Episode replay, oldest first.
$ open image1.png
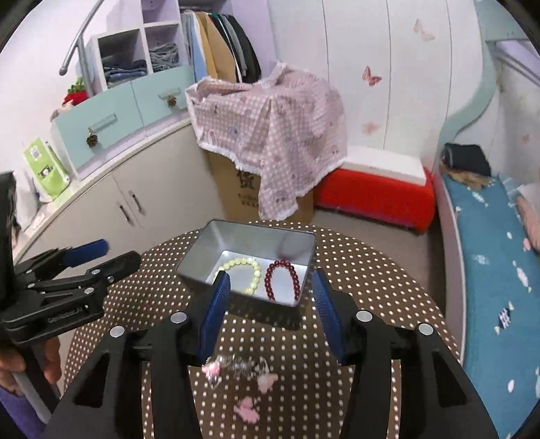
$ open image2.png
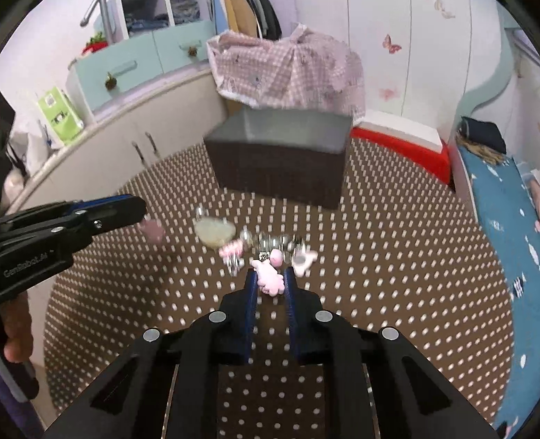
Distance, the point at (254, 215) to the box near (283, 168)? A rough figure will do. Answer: It's about 56mm.
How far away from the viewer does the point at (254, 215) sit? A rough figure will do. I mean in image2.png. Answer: I'd say 217mm.
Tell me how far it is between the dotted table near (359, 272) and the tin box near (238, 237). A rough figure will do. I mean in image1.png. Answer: I'd say 173mm.
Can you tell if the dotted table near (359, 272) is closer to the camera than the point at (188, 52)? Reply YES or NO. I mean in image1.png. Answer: YES
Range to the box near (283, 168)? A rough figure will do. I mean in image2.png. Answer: The box near (283, 168) sits about 195mm away.
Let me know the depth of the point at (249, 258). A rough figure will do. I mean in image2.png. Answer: 181mm from the camera.
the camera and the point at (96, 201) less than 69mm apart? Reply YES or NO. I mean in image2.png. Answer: NO
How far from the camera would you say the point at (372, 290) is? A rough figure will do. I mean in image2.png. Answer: Approximately 147mm.
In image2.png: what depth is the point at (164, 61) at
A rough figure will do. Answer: I'd say 695mm.
